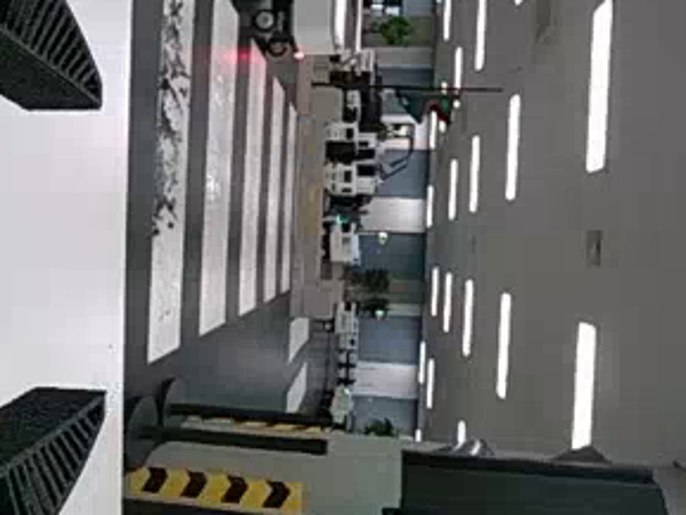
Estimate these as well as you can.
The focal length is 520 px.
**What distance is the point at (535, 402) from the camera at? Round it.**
5.2 meters

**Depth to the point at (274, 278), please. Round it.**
5.5 meters

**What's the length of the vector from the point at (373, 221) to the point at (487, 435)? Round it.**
6.7 meters

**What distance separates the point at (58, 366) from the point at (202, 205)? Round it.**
2.7 meters

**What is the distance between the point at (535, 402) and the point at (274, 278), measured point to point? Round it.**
2.9 meters

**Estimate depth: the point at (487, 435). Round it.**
7.0 meters

